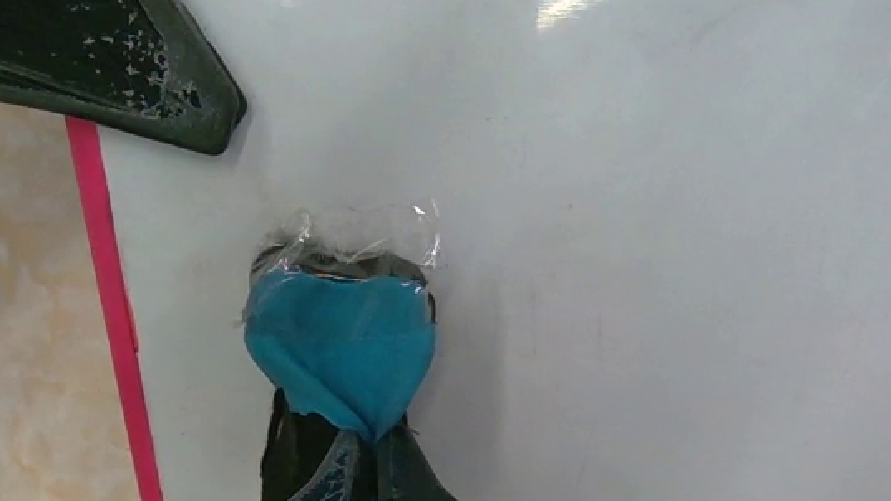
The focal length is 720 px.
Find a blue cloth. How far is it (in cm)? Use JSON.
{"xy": [339, 334], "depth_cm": 12.8}
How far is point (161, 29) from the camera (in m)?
0.11
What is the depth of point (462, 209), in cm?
13.6
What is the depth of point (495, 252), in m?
0.14
